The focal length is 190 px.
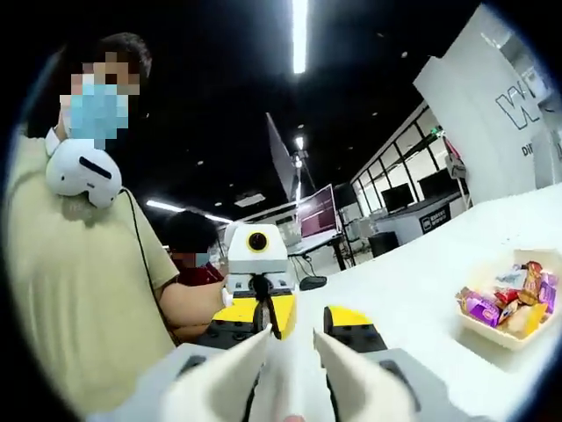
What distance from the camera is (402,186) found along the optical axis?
104.49 inches

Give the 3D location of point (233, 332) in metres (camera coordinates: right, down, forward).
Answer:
(-0.026, 0.051, 0.071)

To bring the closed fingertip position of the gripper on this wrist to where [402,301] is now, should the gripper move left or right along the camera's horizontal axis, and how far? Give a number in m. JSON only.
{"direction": "right", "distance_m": 0.203}

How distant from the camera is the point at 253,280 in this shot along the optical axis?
218mm

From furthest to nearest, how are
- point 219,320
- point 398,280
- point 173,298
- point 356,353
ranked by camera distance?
point 398,280 → point 173,298 → point 219,320 → point 356,353

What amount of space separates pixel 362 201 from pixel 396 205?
3136mm

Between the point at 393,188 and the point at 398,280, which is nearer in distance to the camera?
the point at 398,280

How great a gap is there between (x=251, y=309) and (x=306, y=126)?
128.80 inches

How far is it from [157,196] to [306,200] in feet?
12.282

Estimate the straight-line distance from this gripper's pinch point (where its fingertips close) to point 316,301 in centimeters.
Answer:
38.2

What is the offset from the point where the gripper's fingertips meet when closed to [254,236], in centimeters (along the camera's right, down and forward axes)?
(-5.7, -3.7, 9.9)

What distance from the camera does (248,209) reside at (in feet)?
18.244

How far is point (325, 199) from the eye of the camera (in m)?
0.939

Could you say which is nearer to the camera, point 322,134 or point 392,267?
point 392,267

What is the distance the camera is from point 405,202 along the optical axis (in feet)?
8.626

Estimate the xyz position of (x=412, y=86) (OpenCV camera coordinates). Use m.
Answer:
(2.134, -2.380, 2.051)

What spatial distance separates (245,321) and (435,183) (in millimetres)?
3758

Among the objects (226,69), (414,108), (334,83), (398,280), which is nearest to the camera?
(398,280)

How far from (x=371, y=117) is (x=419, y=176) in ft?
5.652

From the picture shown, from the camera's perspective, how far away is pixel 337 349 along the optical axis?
62 mm

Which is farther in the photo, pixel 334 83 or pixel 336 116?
pixel 336 116

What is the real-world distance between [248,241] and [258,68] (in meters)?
2.139

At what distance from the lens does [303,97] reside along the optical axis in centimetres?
215.2

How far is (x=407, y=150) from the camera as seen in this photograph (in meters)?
3.445

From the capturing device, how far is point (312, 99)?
2245mm

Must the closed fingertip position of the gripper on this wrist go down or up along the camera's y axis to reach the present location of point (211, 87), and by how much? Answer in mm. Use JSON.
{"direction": "up", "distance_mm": 1566}

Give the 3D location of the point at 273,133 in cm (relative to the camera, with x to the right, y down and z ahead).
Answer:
(-8.5, -44.0, 84.0)
